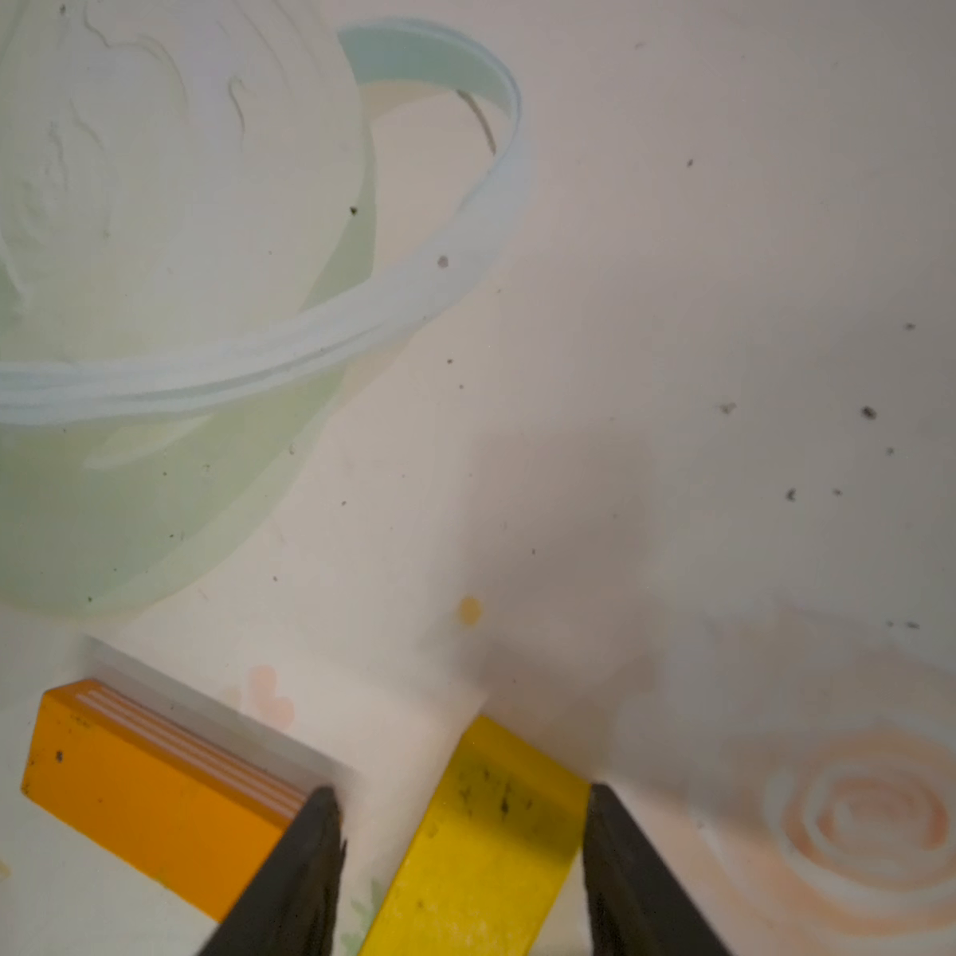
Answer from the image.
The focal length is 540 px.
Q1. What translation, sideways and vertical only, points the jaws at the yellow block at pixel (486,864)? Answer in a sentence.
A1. Translate 0.5 centimeters to the right and 2.8 centimeters down.

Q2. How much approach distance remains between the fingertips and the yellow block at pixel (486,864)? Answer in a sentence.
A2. The yellow block at pixel (486,864) is 0.7 centimeters ahead.

